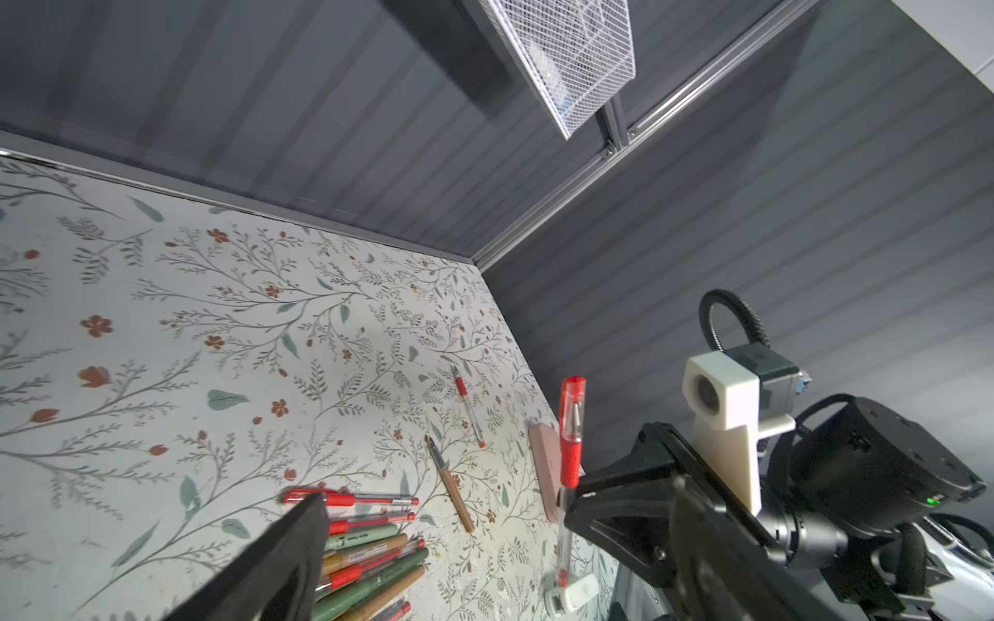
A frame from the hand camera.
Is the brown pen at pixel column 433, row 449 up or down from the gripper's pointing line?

Down.

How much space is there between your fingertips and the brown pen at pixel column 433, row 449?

About 15.6 in.

